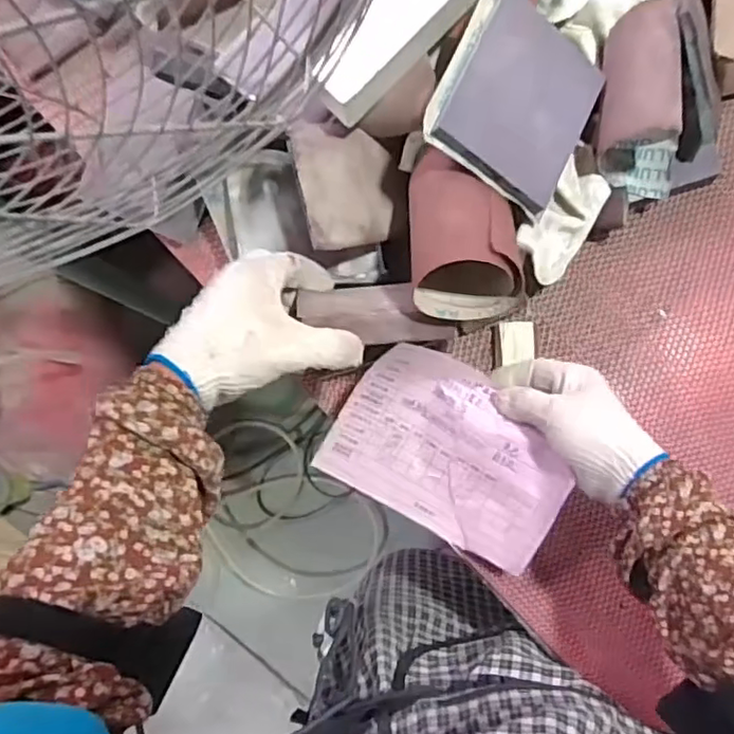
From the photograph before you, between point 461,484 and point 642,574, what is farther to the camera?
point 461,484

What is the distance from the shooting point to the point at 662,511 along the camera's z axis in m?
0.404

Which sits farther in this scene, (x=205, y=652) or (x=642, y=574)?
(x=205, y=652)

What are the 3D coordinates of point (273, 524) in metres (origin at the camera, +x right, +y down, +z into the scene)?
(-0.182, 0.315, 1.280)

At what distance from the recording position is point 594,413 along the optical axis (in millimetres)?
468

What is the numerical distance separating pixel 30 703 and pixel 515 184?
1.429 feet

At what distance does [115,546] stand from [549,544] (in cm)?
35.1

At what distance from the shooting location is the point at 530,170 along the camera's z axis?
1.579 feet

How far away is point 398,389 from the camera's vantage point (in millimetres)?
544

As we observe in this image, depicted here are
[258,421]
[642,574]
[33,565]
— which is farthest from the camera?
[258,421]

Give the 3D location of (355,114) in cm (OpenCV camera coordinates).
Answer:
(-0.4, -17.5, 49.0)

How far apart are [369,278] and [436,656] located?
1.115 feet

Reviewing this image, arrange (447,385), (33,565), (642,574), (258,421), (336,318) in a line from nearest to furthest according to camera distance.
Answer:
(33,565), (642,574), (336,318), (447,385), (258,421)

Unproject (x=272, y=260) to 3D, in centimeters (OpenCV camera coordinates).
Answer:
(-6.6, -7.4, 49.5)

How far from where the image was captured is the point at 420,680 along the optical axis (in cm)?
50.4

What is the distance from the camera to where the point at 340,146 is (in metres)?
0.520

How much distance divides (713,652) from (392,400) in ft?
1.002

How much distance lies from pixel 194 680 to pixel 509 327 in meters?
1.082

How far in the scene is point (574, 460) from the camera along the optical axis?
0.464m

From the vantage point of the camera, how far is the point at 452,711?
405 millimetres

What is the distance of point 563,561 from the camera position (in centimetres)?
54.2

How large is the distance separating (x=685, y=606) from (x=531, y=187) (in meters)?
0.317

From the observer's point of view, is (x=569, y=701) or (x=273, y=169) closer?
(x=569, y=701)
